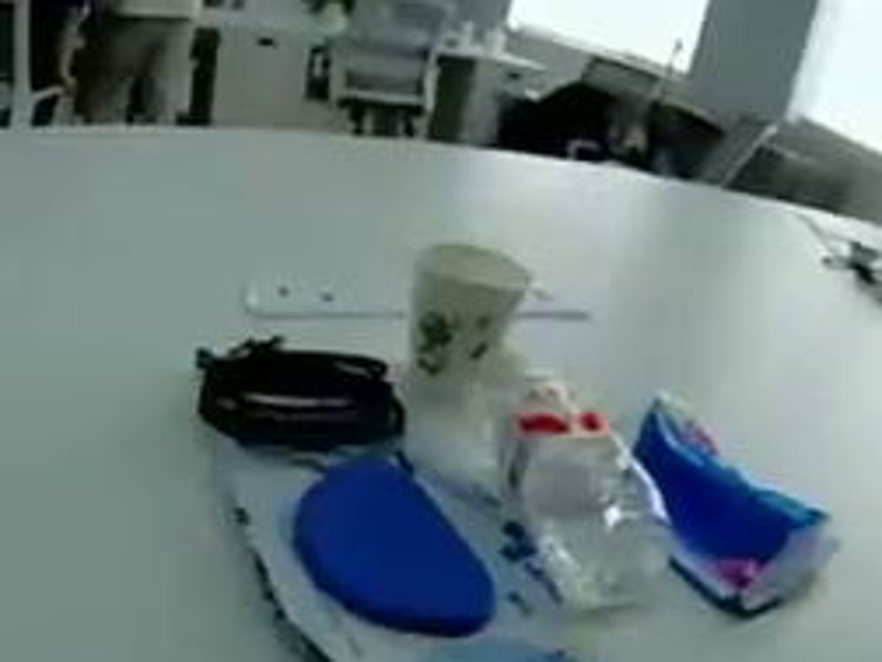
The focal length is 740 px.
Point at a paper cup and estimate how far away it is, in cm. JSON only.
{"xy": [467, 299], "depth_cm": 42.6}
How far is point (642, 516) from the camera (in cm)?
32.4
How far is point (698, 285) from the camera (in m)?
0.793
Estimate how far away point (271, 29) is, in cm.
275.5
